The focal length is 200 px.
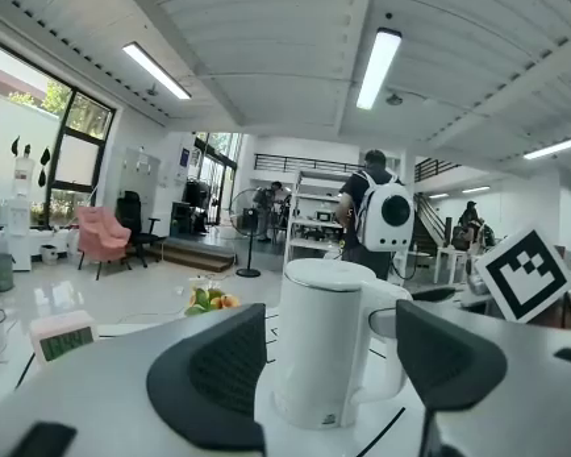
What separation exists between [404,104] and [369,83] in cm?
110.1

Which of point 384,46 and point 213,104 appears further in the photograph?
point 213,104

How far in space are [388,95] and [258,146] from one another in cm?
341.2

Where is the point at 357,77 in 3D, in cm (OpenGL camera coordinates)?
(79.5, 187.3, -192.6)

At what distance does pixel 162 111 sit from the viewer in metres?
3.670

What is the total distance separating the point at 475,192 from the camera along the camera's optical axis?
373.1 cm

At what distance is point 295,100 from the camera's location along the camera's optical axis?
2768mm

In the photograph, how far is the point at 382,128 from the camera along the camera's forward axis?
305.0 cm

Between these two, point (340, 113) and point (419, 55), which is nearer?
point (419, 55)

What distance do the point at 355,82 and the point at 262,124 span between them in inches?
84.52

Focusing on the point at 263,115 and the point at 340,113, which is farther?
the point at 263,115

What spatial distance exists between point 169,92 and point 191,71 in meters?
1.199

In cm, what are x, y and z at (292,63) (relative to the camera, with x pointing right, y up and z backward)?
(-1.2, 194.9, -194.4)

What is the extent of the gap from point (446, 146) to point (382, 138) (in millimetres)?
1455

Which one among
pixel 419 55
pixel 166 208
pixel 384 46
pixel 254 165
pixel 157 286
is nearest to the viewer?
pixel 384 46

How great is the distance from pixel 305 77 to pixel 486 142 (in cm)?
350.0

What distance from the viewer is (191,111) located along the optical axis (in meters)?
3.606

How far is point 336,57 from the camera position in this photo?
1.673 meters

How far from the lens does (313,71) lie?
6.599 ft

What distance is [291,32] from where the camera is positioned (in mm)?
1458

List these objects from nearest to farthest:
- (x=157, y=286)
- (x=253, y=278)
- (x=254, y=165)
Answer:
(x=157, y=286), (x=253, y=278), (x=254, y=165)

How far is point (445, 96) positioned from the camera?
1.703 metres

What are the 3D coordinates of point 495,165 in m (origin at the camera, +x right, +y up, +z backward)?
(4.594, 1.375, -2.716)
